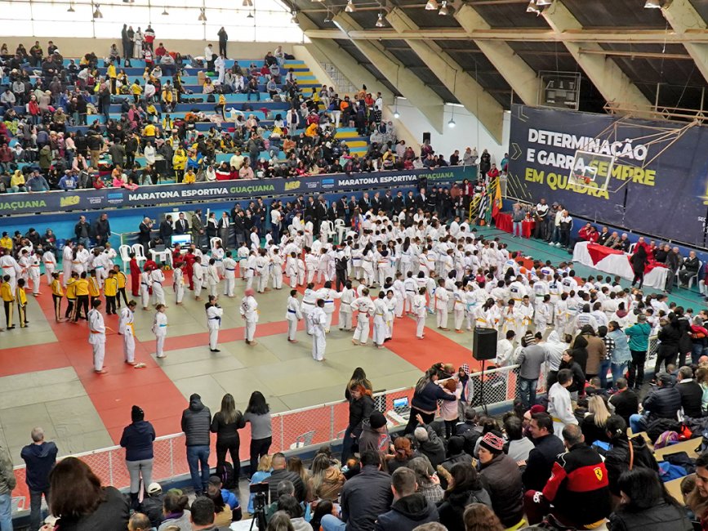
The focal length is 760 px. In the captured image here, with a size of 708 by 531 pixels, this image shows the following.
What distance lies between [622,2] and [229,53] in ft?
76.0

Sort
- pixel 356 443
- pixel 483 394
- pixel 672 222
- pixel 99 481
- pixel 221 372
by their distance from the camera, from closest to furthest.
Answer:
pixel 99 481 → pixel 356 443 → pixel 483 394 → pixel 221 372 → pixel 672 222

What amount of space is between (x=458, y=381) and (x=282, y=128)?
23.8 m

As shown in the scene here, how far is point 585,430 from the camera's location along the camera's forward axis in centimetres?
835

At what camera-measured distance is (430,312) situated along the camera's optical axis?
20798mm

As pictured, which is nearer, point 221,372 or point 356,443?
point 356,443

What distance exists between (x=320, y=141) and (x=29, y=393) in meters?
20.7

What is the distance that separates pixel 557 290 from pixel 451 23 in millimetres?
13564

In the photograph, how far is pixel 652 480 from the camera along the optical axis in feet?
16.1

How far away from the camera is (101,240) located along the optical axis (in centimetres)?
2485

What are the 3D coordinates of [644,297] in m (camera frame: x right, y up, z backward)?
(8.12, -0.90, -21.16)

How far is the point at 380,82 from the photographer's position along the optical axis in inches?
1574

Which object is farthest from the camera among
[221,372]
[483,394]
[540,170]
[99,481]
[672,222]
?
[540,170]

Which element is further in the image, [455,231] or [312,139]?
[312,139]

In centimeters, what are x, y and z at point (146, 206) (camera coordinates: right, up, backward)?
(-721, 206, -2634)

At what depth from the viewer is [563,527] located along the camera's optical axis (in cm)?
614

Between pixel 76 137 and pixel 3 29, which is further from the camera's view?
pixel 3 29

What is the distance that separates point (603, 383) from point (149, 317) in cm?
1167

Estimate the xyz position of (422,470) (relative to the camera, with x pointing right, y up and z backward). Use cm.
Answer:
(59, -177, -655)

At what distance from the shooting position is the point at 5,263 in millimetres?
19933

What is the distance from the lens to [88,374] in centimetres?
1608

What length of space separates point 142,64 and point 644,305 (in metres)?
27.1

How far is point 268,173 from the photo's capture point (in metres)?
29.3
